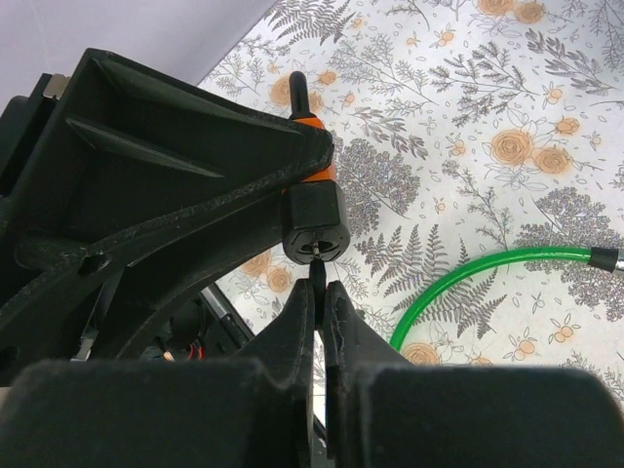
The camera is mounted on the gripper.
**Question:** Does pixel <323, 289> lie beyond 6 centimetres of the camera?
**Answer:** Yes.

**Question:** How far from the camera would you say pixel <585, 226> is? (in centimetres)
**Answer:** 38.3 centimetres.

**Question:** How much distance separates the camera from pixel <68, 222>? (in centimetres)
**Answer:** 12.8 centimetres.

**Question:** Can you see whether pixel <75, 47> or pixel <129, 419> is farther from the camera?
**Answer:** Pixel <75, 47>.

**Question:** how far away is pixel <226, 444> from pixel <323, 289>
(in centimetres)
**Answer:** 10.5 centimetres.

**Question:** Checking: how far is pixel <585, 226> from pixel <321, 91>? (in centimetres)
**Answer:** 32.7 centimetres.

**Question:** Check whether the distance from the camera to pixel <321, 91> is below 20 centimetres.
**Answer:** No.

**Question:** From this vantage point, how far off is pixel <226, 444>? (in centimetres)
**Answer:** 3.0 centimetres.

